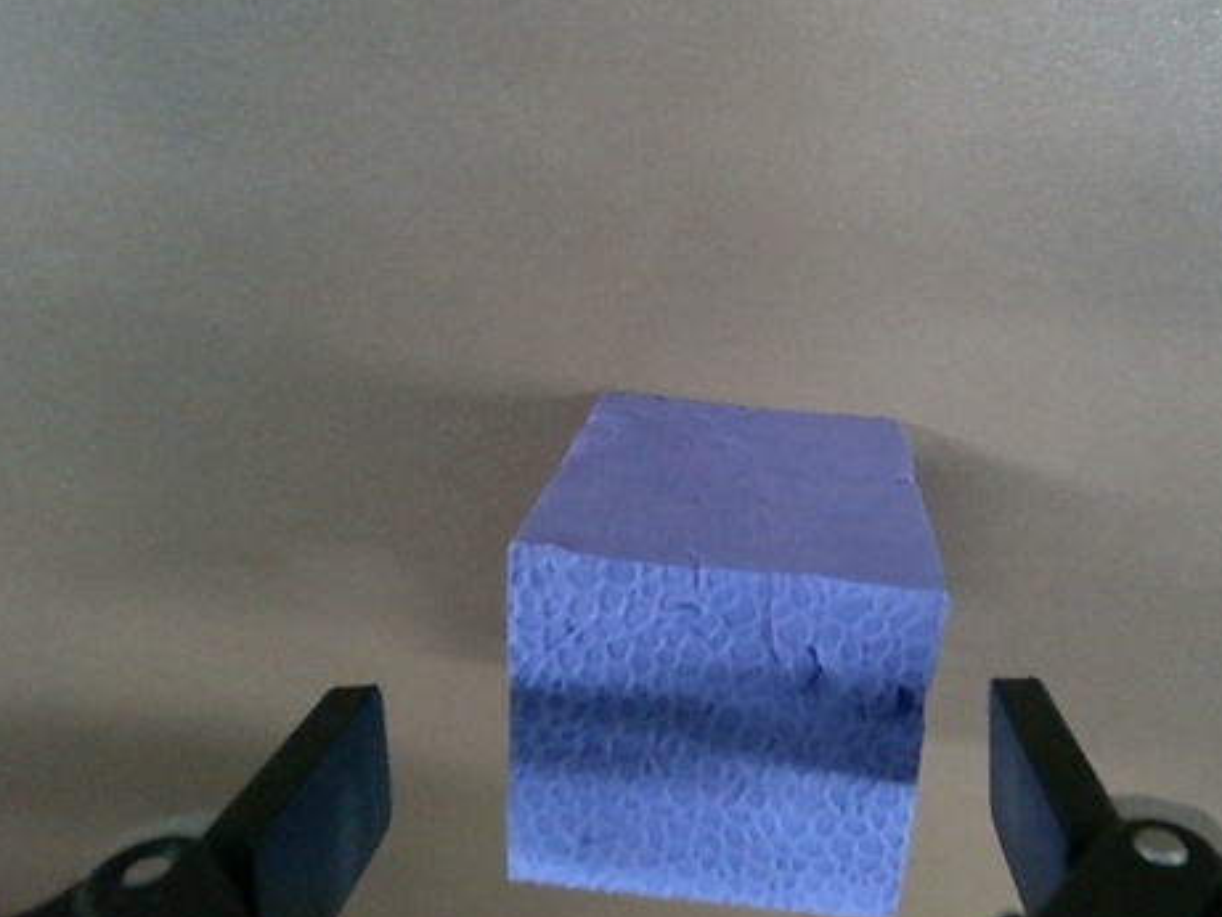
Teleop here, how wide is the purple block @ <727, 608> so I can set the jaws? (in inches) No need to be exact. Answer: about 2 in
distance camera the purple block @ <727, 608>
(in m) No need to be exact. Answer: about 0.14 m
